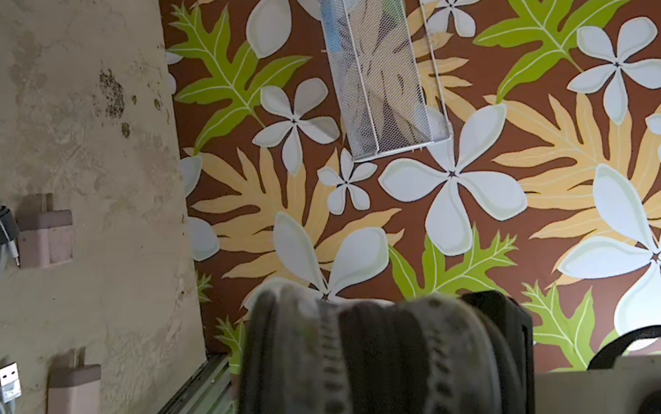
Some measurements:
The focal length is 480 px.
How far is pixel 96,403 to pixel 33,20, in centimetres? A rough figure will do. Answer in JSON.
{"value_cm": 35}

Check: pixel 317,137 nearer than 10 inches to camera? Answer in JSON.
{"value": false}

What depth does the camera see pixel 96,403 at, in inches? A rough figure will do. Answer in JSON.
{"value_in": 19}

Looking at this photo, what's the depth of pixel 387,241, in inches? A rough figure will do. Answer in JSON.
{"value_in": 30}

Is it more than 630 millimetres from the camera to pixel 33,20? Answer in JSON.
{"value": false}

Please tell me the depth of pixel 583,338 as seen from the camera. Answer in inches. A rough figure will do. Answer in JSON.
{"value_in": 29}

